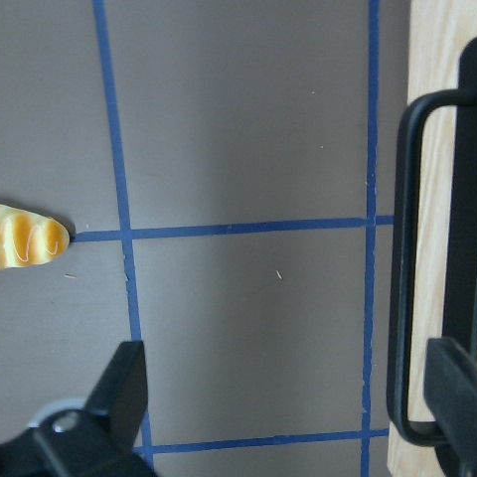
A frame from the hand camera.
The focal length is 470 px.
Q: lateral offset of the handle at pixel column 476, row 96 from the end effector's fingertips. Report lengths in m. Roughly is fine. right by 0.09
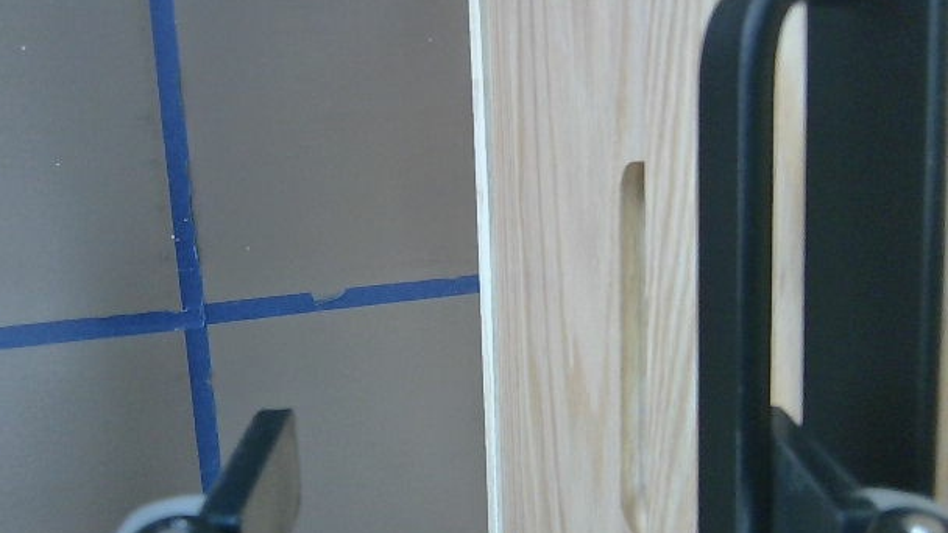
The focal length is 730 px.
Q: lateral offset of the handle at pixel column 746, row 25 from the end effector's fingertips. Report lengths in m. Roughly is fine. right by 0.04
